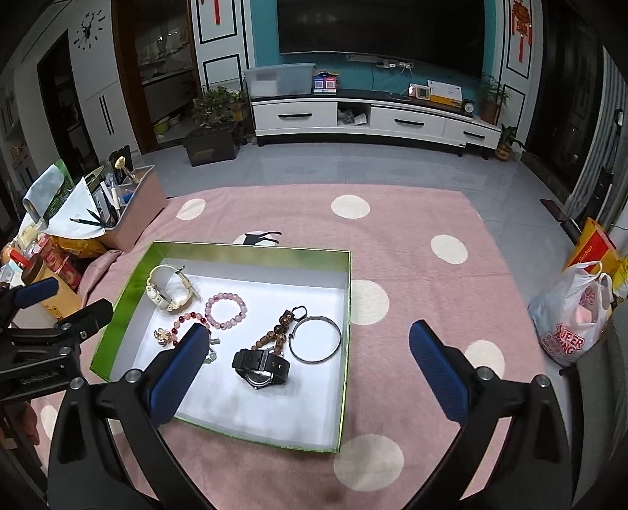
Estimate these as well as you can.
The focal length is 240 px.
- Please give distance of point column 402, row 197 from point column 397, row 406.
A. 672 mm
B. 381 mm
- B
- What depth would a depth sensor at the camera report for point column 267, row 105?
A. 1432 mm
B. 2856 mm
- A
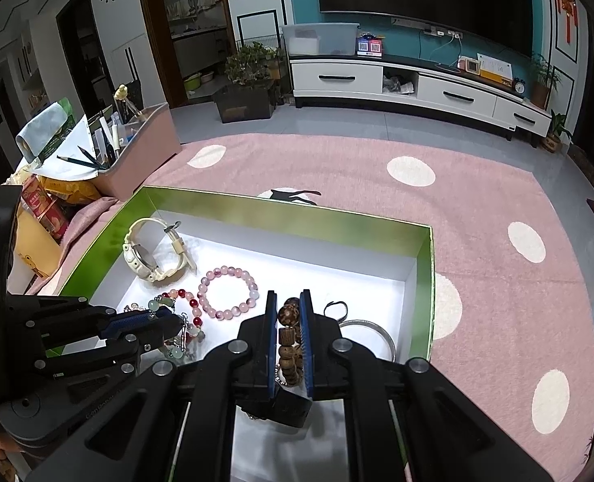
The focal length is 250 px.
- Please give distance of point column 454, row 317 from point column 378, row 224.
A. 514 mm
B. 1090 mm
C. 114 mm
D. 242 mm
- C
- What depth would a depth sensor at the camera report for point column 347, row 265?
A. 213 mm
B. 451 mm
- A
